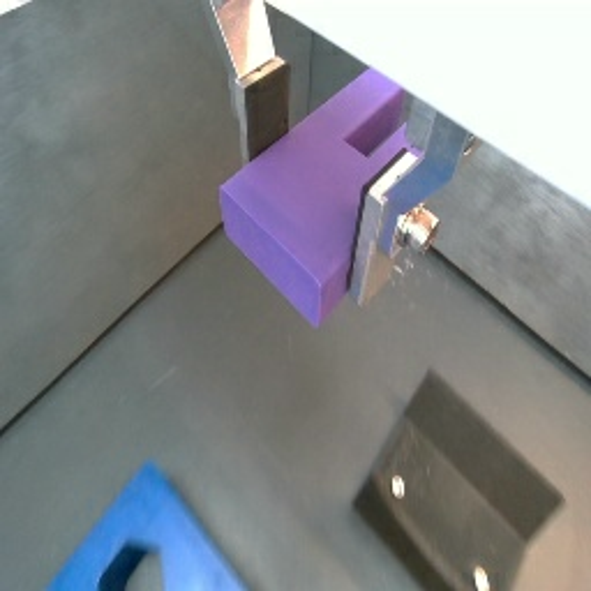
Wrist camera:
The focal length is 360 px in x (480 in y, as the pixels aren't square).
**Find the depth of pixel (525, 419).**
13.3 inches

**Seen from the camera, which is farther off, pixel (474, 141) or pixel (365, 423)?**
pixel (365, 423)

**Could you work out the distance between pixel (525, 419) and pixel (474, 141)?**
12.6 inches

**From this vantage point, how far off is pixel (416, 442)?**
12.5 inches

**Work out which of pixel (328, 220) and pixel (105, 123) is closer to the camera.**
pixel (328, 220)

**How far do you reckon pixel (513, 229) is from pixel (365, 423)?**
8.6 inches

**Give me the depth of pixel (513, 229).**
14.6 inches

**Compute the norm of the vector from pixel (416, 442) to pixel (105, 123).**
14.2 inches

